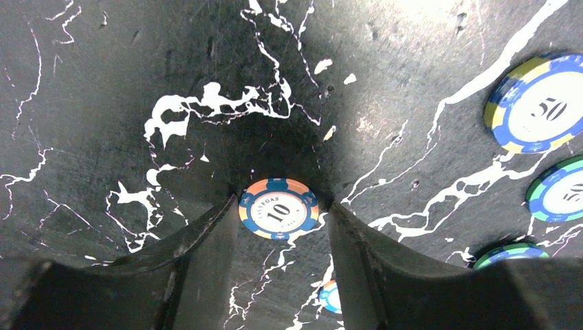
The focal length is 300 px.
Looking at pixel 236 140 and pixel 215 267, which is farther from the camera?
pixel 236 140

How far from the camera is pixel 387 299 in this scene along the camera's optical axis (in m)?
0.057

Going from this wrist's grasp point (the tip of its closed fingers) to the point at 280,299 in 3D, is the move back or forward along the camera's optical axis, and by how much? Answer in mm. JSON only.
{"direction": "forward", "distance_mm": 51}

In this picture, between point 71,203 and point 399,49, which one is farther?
point 71,203

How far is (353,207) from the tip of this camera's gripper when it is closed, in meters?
0.036

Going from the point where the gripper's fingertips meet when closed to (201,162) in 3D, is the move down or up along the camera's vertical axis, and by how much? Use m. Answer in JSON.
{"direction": "up", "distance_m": 0.020}

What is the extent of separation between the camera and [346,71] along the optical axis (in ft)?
0.362

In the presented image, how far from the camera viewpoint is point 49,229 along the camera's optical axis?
0.535ft

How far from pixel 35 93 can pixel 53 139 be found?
0.021m

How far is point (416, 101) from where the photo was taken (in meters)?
0.116

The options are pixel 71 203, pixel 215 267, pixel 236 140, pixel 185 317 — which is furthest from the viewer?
pixel 71 203

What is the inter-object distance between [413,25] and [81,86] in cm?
12.5

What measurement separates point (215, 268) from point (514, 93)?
0.401ft

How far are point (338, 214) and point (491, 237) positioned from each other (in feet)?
0.339

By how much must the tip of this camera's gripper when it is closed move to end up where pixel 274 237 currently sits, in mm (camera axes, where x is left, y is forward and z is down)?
(4, 10, 19)

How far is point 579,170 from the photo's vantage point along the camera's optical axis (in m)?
0.131

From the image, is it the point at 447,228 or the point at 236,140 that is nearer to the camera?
the point at 236,140

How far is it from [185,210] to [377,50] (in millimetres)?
116

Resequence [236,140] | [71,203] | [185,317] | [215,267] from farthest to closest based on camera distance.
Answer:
[71,203] > [236,140] > [215,267] > [185,317]

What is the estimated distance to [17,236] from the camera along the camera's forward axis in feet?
0.549

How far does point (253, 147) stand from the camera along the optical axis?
0.130 meters

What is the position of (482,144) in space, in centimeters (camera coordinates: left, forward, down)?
(-8.5, 12.8, -1.0)

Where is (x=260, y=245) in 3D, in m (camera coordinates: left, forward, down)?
(0.015, 0.168, 0.044)

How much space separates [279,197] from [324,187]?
0.022 meters

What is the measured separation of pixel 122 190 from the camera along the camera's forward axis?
14.6cm

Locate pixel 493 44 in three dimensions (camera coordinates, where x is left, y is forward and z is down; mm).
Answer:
(-73, 104, -44)

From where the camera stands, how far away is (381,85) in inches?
4.45
